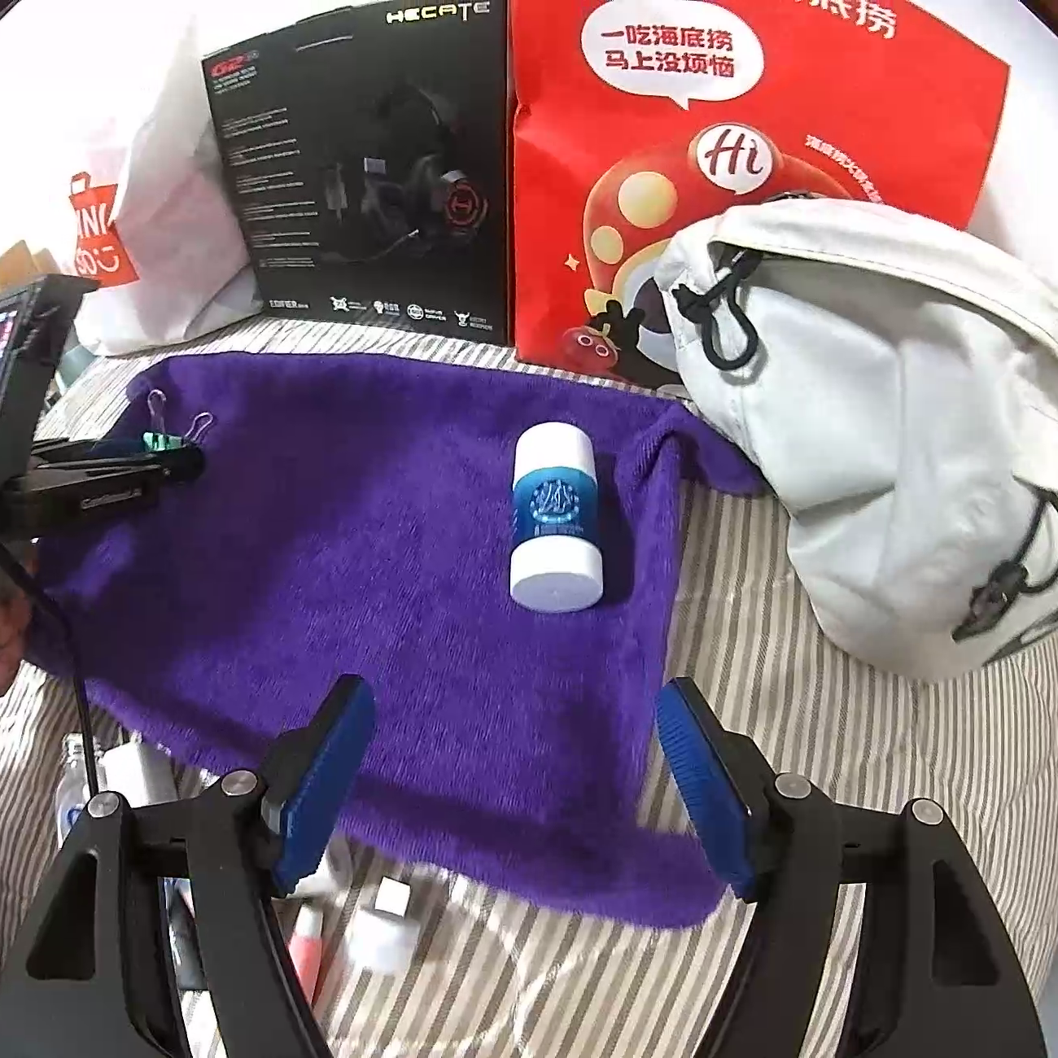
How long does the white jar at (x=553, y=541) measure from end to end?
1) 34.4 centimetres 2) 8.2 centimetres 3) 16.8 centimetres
2
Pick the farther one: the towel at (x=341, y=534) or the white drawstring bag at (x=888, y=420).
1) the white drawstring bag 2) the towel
2
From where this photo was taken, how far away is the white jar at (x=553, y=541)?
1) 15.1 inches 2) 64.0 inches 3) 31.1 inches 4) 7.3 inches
4
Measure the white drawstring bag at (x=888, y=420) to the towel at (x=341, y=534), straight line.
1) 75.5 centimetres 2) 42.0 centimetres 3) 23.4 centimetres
3
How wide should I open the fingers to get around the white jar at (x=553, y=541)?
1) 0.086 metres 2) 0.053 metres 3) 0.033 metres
3
